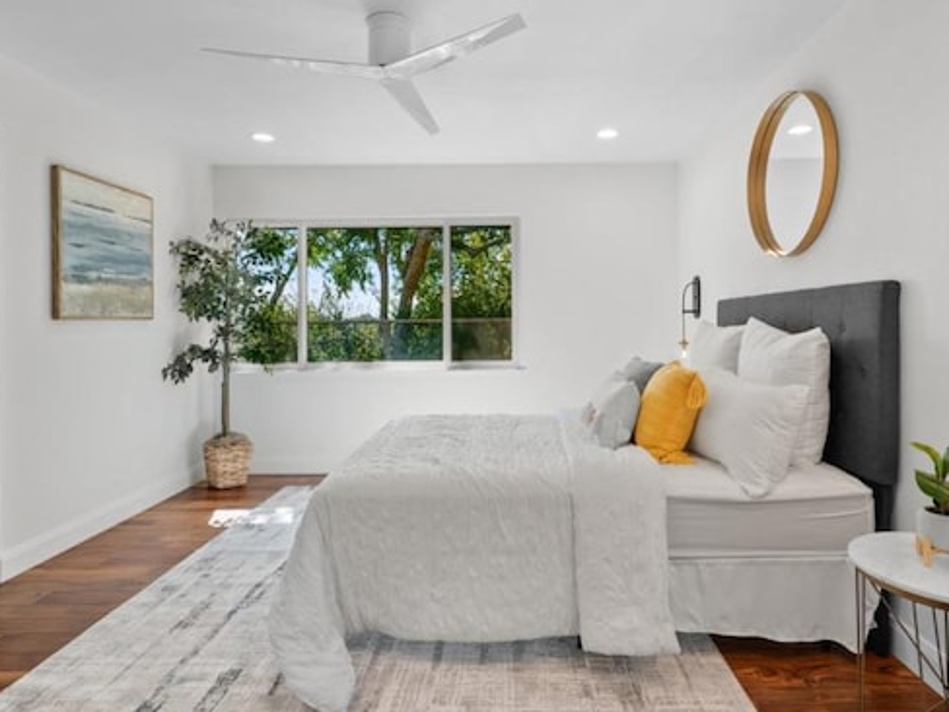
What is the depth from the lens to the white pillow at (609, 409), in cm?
271.1
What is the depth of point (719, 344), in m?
3.238
